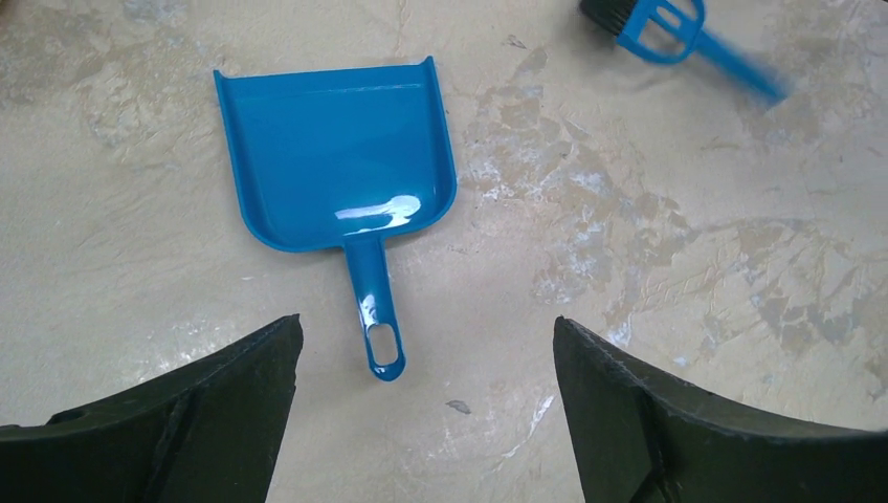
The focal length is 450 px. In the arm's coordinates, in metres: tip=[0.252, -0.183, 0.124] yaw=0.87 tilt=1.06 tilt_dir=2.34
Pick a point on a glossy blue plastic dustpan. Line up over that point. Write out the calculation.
Glossy blue plastic dustpan: pixel (340, 152)
Spot straight below the gripper: (401, 336)
Gap right in the picture ≈ -0.038 m
Gap up in the picture ≈ 0.107 m
Picture right, in the arm's axes = (cos(yaw), sin(yaw)) = (cos(0.87), sin(0.87)) = (0.645, 0.764)
Picture up, in the arm's axes = (-sin(yaw), cos(yaw)) = (-0.764, 0.645)
Move = gap right × picture right + gap up × picture up = -0.038 × (0.645, 0.764) + 0.107 × (-0.764, 0.645) = (-0.106, 0.040) m
Goal = tip + move = (0.252, -0.183) + (-0.106, 0.040) = (0.146, -0.143) m
Distance to move = √((-0.106)² + 0.040²) = 0.113 m
Already lined up (within 0.02 m)? 0.113 ≥ 0.02, so no
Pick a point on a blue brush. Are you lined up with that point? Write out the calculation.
Blue brush: pixel (624, 25)
Spot straight below the gripper: (401, 336)
Gap right in the picture ≈ 0.133 m
Gap up in the picture ≈ 0.195 m
Picture right, in the arm's axes = (cos(yaw), sin(yaw)) = (cos(0.87), sin(0.87)) = (0.645, 0.764)
Picture up, in the arm's axes = (-sin(yaw), cos(yaw)) = (-0.764, 0.645)
Move = gap right × picture right + gap up × picture up = 0.133 × (0.645, 0.764) + 0.195 × (-0.764, 0.645) = (-0.063, 0.227) m
Goal = tip + move = (0.252, -0.183) + (-0.063, 0.227) = (0.189, 0.044) m
Distance to move = √((-0.063)² + 0.227²) = 0.236 m
Lined up (within 0.02 m)? 0.236 ≥ 0.02, so no
